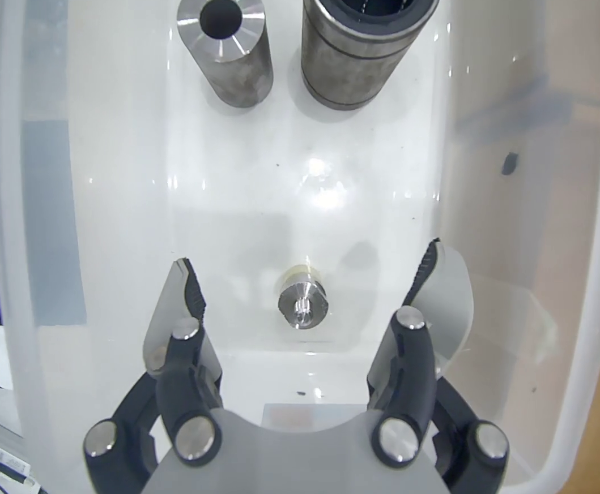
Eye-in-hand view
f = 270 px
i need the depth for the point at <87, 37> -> Looks like 0.121 metres.
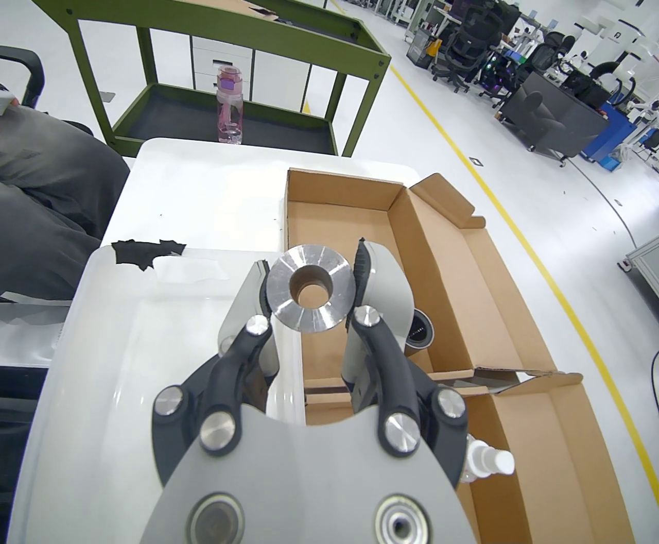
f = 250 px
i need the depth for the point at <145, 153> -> Looks like 0.444 metres.
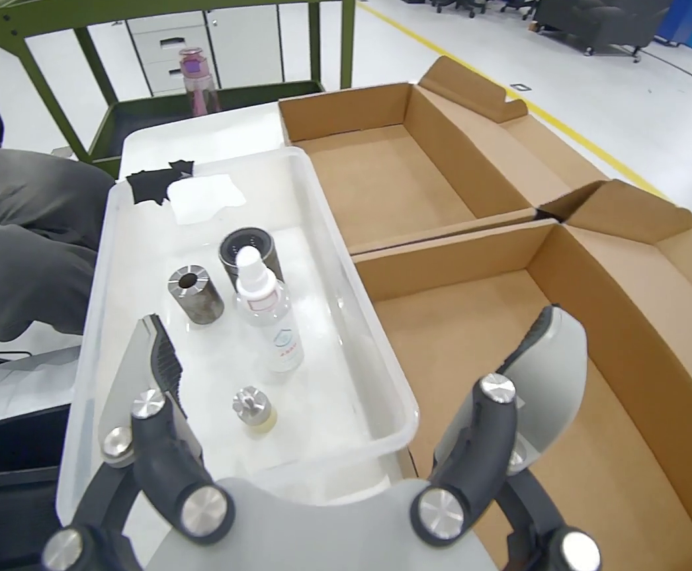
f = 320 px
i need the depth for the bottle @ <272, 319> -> Looks like 0.223 metres.
